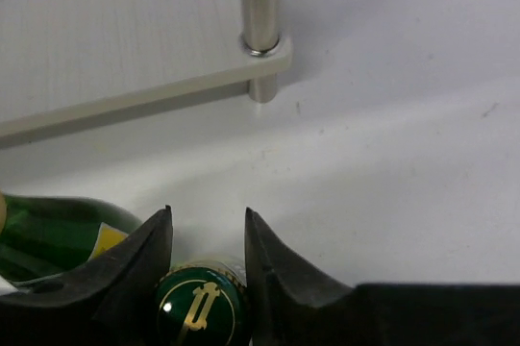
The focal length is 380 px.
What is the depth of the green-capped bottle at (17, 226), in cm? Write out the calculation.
Real span ≈ 3.2 cm
Edge pixels: (7, 279), (24, 197)
Apparent span = √((24 - 7)² + (279 - 197)²) = 84 px
Distance from the camera = focal length · real span / apparent span = 380 · 3.2 / 84 = 14.5 cm
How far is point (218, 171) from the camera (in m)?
0.30
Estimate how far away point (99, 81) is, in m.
0.27
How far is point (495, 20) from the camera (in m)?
0.33
